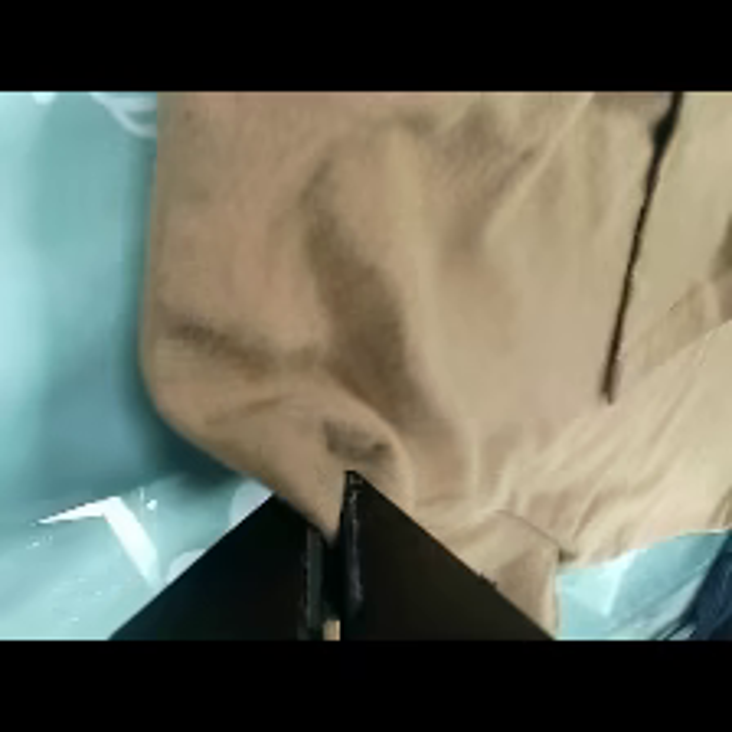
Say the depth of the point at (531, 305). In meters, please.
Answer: about 0.226 meters
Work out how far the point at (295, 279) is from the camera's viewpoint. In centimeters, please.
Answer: about 15.5 centimeters
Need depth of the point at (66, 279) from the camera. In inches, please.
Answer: about 4.8 inches
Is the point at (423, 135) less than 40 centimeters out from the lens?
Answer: yes
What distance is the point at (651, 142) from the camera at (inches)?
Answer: about 9.3 inches
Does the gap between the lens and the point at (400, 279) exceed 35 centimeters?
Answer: no
